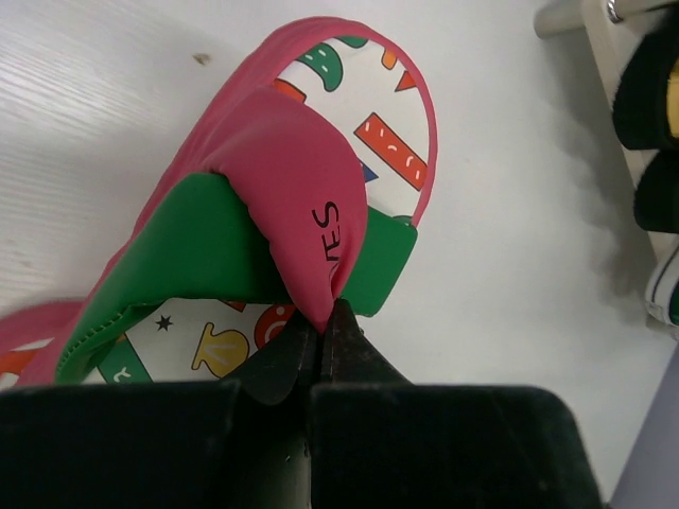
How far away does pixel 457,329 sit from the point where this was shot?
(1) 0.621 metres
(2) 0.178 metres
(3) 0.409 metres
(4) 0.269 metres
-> 3
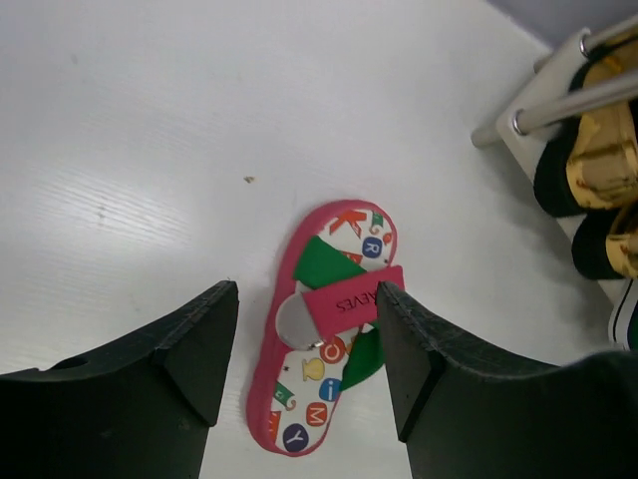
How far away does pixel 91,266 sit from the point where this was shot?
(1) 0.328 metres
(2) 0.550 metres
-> 1
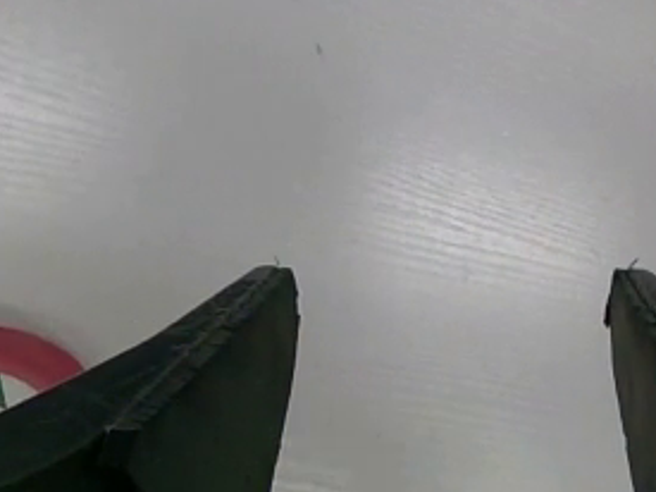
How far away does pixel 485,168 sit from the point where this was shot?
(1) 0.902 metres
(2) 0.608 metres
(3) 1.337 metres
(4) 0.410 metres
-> 4
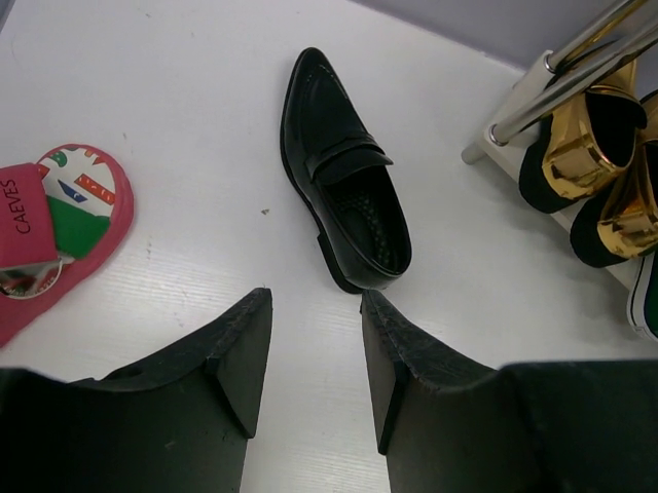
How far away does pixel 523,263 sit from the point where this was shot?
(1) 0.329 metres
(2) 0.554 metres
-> 2
